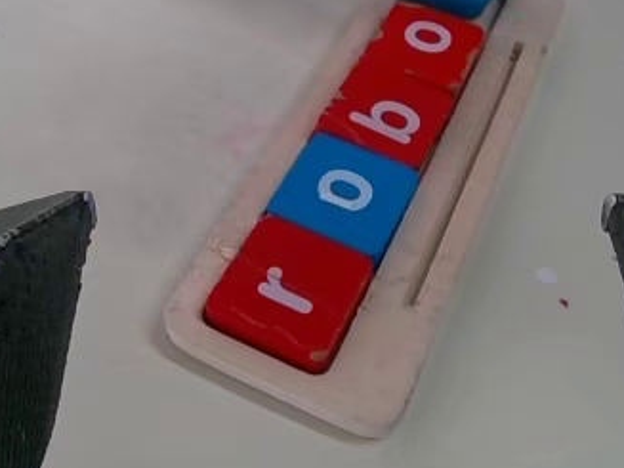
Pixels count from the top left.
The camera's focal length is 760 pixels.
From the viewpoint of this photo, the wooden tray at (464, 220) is 20 cm away.
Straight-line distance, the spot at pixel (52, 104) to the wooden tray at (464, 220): 12 cm.
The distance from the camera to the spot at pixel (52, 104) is 21 cm.
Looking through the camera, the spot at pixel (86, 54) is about 22 cm away.
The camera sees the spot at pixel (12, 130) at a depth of 21 cm.
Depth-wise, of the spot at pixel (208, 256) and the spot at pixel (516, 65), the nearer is the spot at pixel (208, 256).
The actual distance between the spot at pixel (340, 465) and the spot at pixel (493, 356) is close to 5 cm.
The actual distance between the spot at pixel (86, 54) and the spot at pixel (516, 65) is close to 14 cm.
